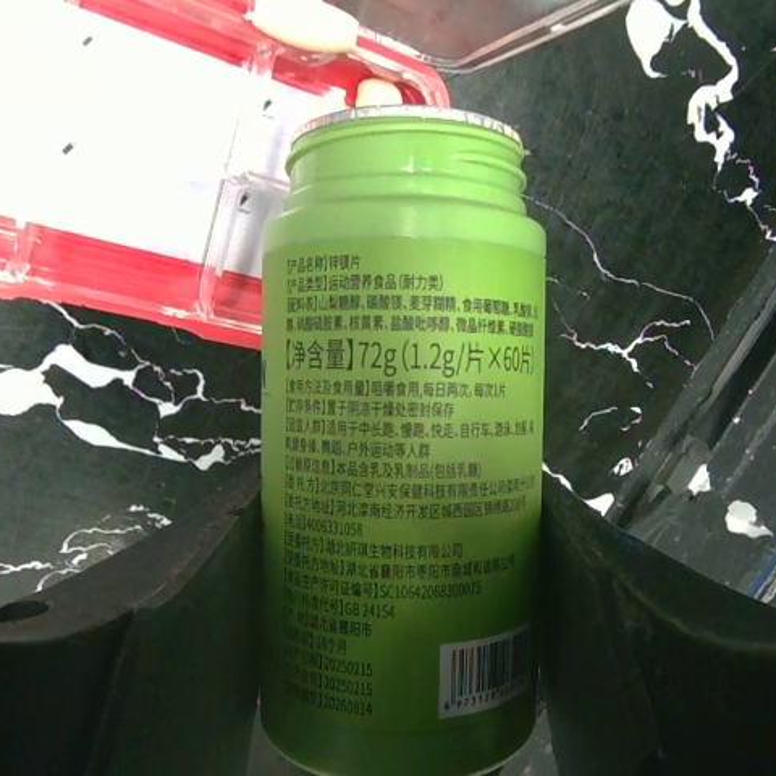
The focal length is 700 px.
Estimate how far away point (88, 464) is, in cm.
16.4
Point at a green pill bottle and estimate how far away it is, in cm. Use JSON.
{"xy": [406, 243], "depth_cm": 10.0}
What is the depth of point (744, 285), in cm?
21.7
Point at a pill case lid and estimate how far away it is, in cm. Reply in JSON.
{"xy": [7, 149], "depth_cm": 13.3}
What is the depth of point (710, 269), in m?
0.210
